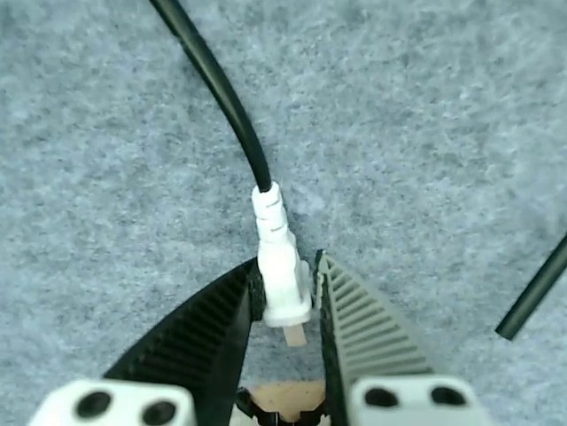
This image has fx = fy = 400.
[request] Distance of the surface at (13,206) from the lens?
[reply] About 11.7 centimetres.
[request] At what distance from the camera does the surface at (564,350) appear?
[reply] About 15.2 centimetres.
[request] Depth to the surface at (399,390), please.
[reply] About 7.6 centimetres.
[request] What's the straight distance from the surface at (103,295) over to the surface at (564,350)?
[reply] About 17.1 centimetres.
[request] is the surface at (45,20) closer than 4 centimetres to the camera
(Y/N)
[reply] N.
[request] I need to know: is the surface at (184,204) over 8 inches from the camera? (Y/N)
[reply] N.
